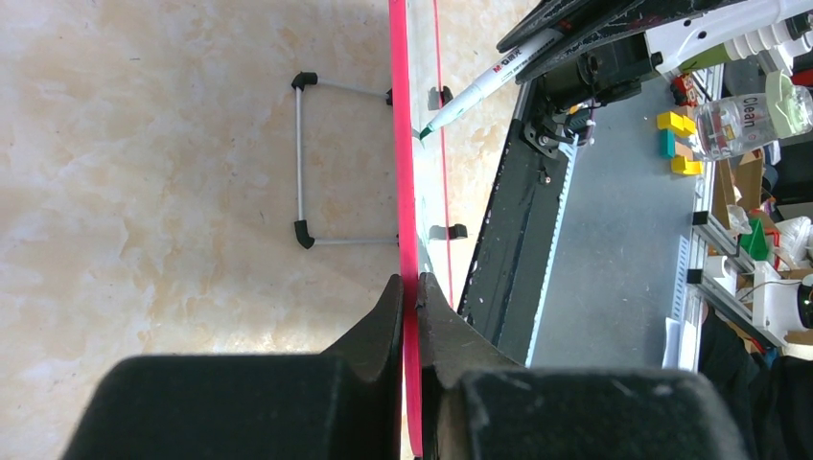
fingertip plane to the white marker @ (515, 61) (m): 0.098
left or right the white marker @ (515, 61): right
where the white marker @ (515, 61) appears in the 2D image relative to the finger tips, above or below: above
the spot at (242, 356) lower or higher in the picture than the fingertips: lower
